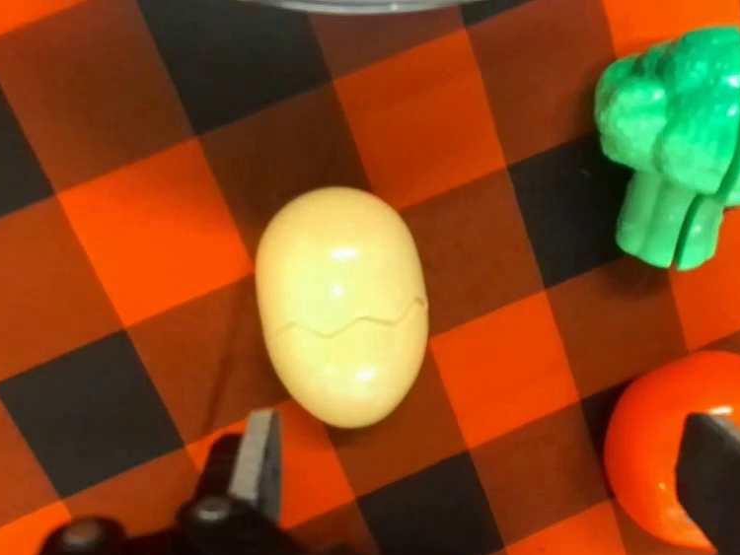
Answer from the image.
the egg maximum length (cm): 6.1
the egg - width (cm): 4.2
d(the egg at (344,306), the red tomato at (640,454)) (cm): 10.5
